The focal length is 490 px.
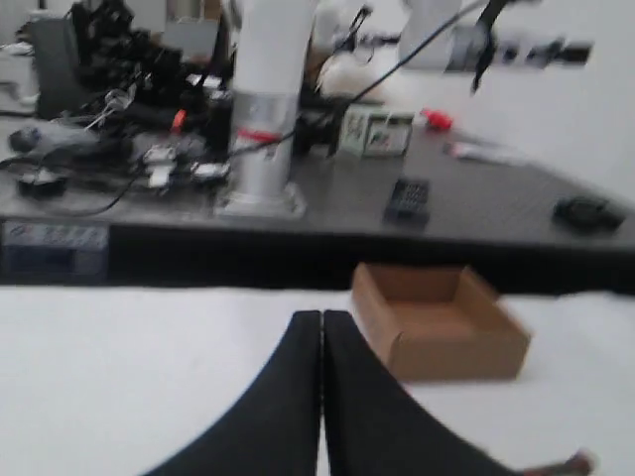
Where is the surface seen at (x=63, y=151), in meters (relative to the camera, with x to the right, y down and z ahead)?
(-0.384, -0.099, 0.745)

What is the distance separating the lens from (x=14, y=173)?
27.54 inches

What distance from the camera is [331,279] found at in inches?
27.16

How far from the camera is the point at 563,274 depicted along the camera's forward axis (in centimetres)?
75.9

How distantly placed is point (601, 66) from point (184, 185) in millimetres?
965

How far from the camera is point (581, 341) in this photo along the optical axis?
58.6 centimetres

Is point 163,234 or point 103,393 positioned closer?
point 103,393

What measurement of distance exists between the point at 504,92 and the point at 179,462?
1571 millimetres

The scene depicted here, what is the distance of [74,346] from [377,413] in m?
0.45

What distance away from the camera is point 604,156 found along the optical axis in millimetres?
1110

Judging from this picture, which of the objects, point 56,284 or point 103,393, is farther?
point 56,284

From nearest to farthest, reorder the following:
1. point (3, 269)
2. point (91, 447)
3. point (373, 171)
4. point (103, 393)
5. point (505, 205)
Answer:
1. point (91, 447)
2. point (103, 393)
3. point (3, 269)
4. point (505, 205)
5. point (373, 171)

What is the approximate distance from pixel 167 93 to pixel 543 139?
3.215 ft

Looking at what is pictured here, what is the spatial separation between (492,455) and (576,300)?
37.0 centimetres

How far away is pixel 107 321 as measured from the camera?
0.50m

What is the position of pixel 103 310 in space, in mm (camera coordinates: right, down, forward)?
(-222, 97, 511)

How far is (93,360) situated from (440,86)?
165.5cm

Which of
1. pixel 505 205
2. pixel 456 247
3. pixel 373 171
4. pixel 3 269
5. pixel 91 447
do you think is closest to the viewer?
pixel 91 447

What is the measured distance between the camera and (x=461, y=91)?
1.69 m

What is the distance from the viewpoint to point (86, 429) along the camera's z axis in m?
0.36

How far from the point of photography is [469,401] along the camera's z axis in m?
0.46

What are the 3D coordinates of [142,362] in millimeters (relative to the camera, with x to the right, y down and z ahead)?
(-158, 131, 445)

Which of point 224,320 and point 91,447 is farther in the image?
point 224,320
